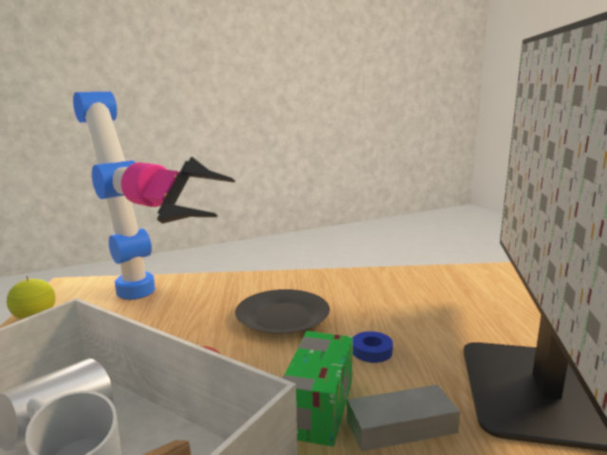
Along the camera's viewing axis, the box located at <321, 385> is 57.6 centimetres out.
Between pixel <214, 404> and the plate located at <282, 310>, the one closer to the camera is pixel <214, 404>.
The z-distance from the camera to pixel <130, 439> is 59.6 centimetres.
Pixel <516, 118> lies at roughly 83.2 centimetres from the camera.
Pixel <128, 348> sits 66.4 centimetres from the camera.
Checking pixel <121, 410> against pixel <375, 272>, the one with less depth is pixel <121, 410>.
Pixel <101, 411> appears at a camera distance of 50.3 centimetres.
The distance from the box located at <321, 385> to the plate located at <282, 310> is 35.5 centimetres.
